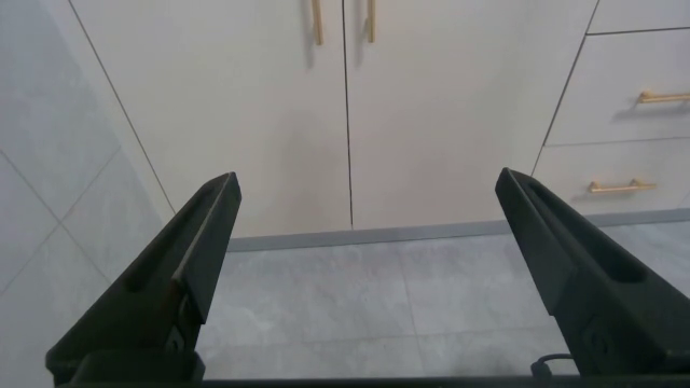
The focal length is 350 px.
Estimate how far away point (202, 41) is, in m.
0.519
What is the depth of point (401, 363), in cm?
71.6
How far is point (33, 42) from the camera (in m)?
0.456
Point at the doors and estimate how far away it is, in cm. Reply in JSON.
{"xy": [270, 119], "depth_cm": 61.6}
